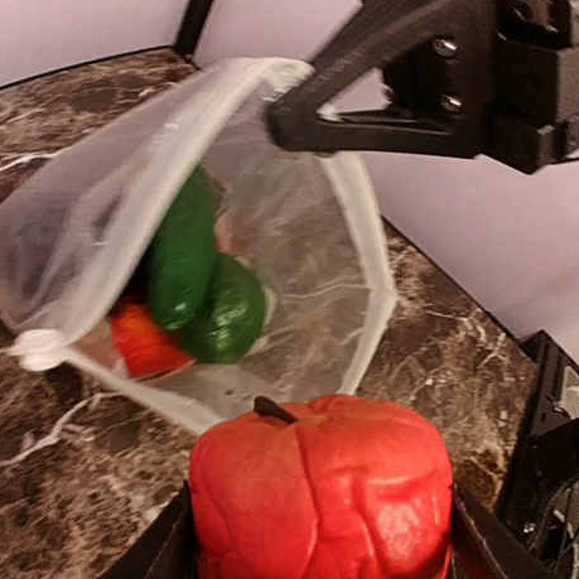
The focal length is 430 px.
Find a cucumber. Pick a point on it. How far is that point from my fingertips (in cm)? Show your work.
Where the fingertips would meet: at (323, 507), depth ≈ 9.2 cm
Cucumber: at (225, 329), depth ≈ 23.4 cm
Ahead = object depth - fingertip depth = 23.4 - 9.2 = 14.2 cm
Right of the fingertips ≈ -5.1 cm
Down from the fingertips ≈ -2.6 cm
Total distance = √(ahead² + right² + down²) = √(14.2² + (-5.1)² + (-2.6)²) = 15.3 cm
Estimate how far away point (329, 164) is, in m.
0.156
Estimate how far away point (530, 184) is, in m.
0.489
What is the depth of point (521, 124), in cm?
13.4
